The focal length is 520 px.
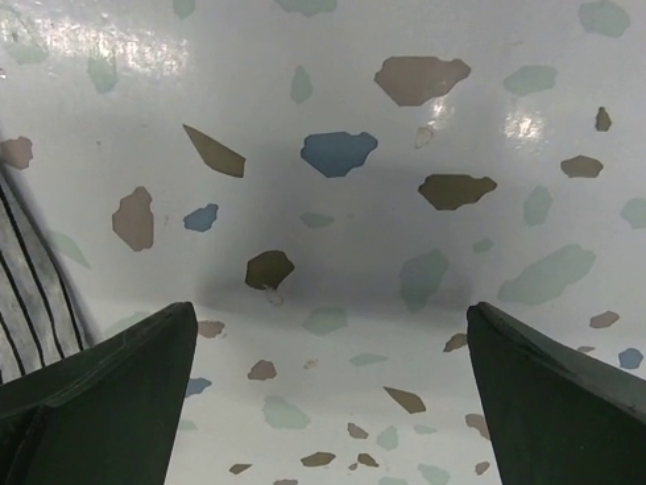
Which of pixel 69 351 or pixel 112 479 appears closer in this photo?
pixel 112 479

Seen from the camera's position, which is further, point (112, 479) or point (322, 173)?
point (322, 173)

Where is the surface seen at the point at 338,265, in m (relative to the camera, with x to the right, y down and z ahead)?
(0.004, 0.007, 0.149)

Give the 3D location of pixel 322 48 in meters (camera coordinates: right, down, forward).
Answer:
(0.000, -0.044, 0.117)

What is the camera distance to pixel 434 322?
0.159 metres

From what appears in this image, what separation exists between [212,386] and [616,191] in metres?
0.139

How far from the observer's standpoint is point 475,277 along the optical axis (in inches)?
5.86

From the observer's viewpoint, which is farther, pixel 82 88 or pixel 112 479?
pixel 82 88

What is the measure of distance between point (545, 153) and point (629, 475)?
3.20 inches

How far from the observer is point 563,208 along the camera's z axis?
13.5 cm

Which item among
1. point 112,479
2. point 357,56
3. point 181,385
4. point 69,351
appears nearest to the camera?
point 112,479

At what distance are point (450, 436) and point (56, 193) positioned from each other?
0.153 metres

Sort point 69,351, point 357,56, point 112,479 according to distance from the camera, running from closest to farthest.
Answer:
point 112,479 < point 357,56 < point 69,351

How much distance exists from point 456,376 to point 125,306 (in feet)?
0.358

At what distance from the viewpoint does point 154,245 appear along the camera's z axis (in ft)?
0.489

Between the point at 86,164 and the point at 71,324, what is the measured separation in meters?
0.060

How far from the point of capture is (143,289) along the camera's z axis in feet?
0.518

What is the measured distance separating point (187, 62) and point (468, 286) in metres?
0.097

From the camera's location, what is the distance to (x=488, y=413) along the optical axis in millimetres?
130

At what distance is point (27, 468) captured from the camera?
0.070m

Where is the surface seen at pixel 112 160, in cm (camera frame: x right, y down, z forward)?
(-5.4, -2.1, 13.5)

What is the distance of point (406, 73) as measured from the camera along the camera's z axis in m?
0.119

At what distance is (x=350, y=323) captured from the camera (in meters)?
0.161
